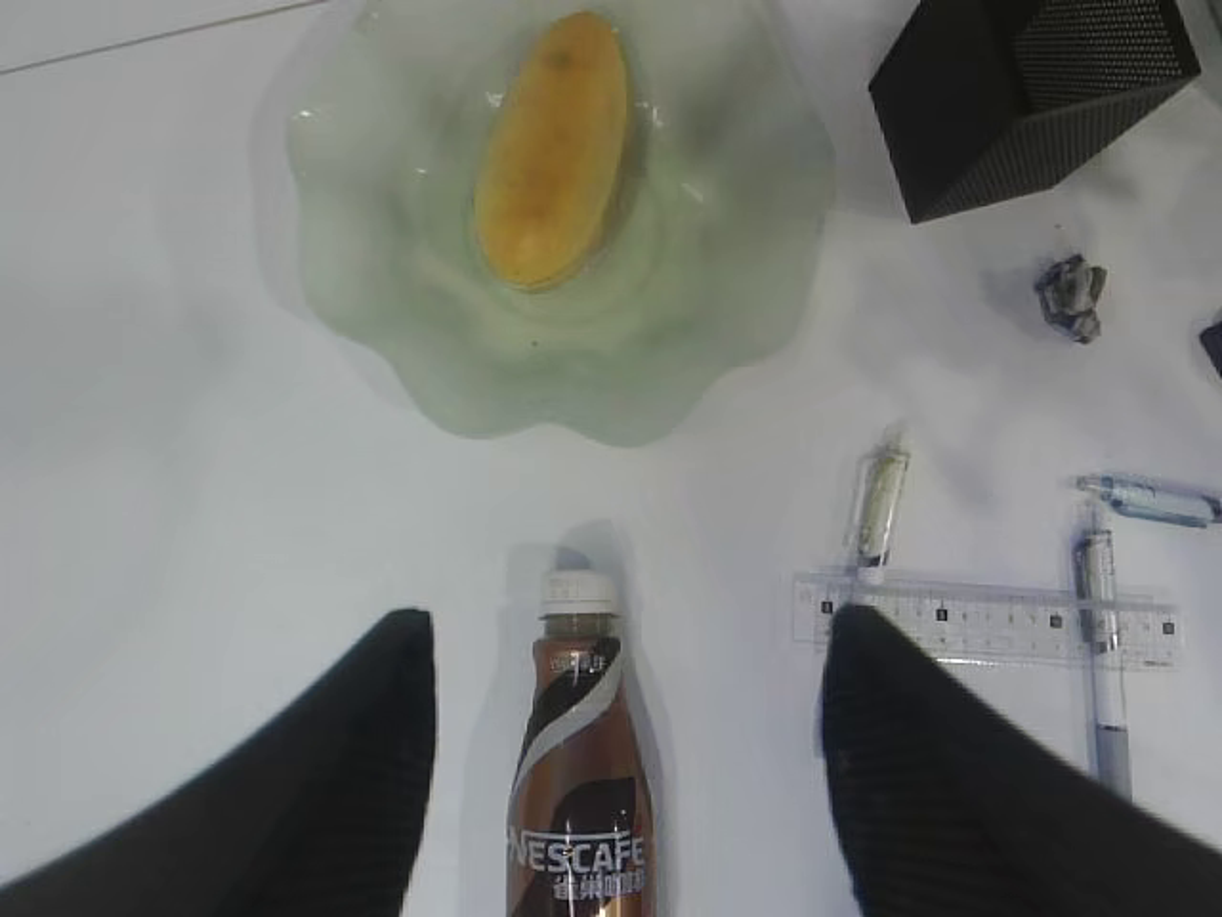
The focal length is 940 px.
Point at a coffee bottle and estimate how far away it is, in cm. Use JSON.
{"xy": [583, 858], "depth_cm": 34.1}
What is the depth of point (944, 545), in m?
0.42
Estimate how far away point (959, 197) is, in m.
0.42
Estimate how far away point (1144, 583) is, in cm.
42.4
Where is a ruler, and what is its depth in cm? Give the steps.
Position in the image: (986, 625)
Endpoints: (984, 662), (990, 586)
Apparent size = sqrt((990 - 984)^2 + (662 - 586)^2) = 76 px
Real size: about 3.3 cm
Distance = focal length * real size / apparent size = 940 * 3.3 / 76 = 40.8 cm
